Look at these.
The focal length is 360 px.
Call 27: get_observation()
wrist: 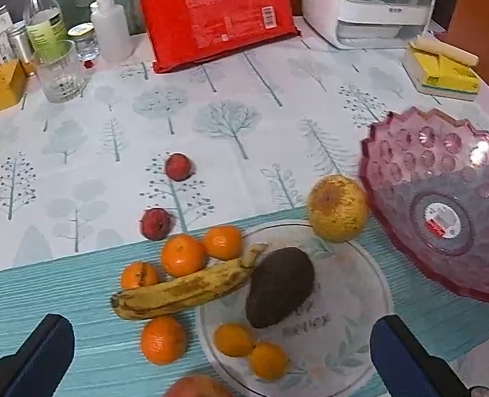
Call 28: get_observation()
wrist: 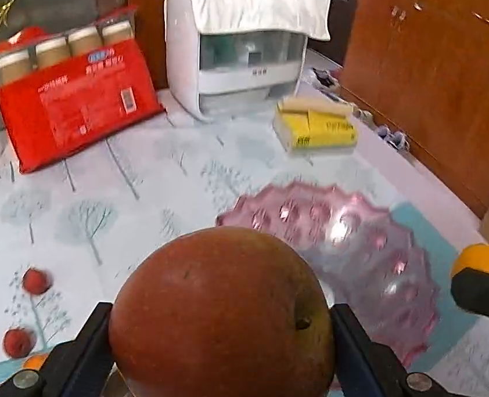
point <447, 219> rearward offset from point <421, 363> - 19.3 centimetres
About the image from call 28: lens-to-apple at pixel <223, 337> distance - 7.5 centimetres
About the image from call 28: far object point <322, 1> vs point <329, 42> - point <329, 42>
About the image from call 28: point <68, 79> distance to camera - 51.1 centimetres
